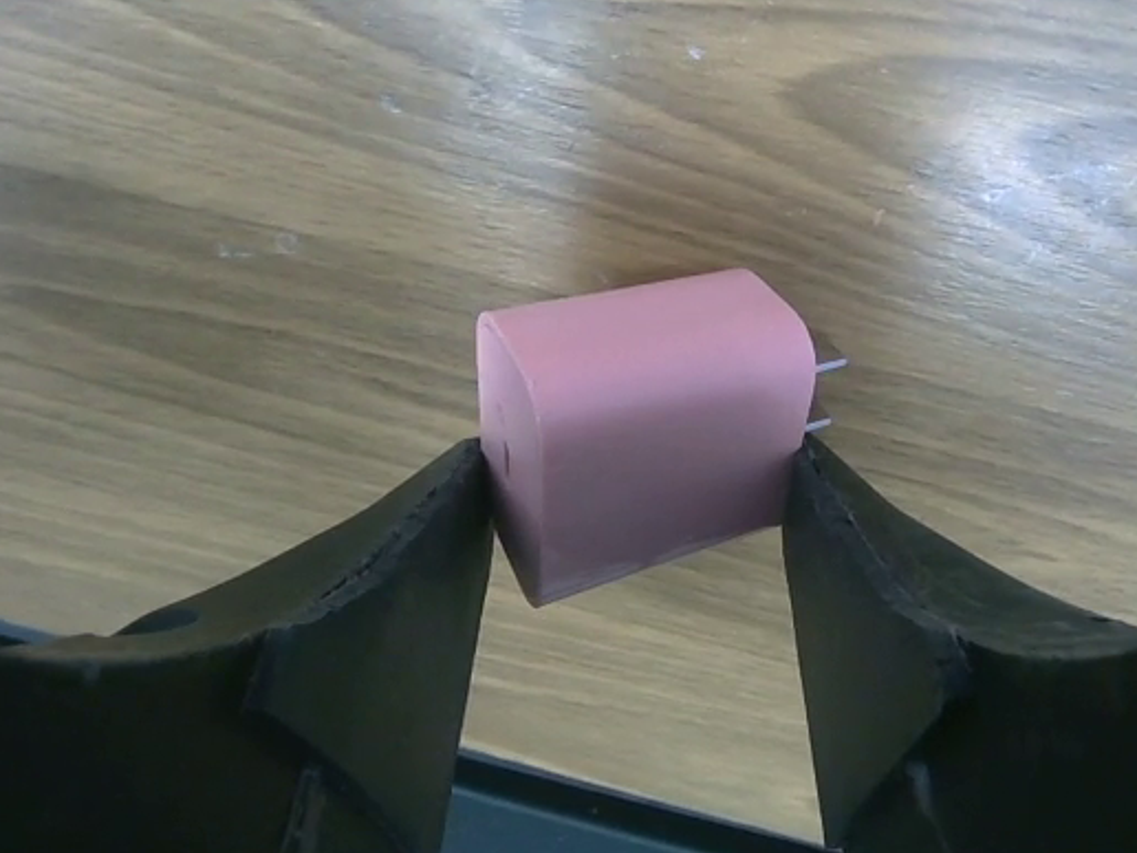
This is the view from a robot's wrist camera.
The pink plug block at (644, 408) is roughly 2.0 inches across.
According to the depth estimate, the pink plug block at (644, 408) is 4.7 inches from the camera.
